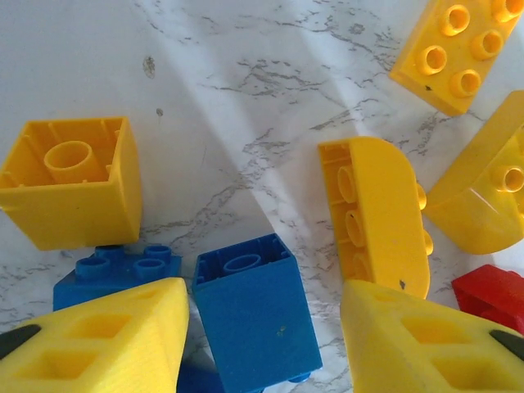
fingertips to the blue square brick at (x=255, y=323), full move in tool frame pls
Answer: 0.3 centimetres left, 0.7 centimetres down, 0.5 centimetres back
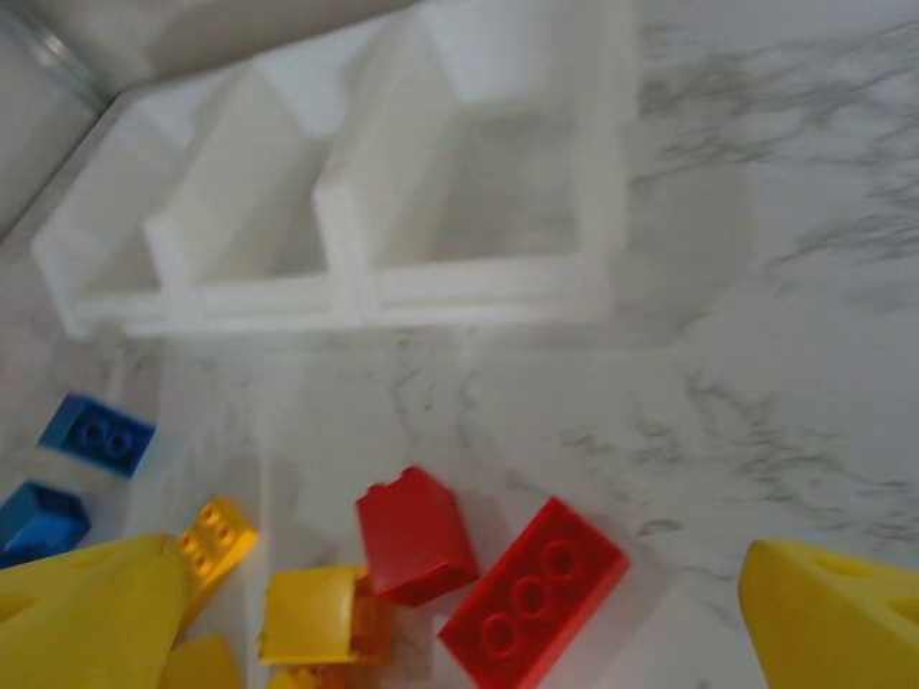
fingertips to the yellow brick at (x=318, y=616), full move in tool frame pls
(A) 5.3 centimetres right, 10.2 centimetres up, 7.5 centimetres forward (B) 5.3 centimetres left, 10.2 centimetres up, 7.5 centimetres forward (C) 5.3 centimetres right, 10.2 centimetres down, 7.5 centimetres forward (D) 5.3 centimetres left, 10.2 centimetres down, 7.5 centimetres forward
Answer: D
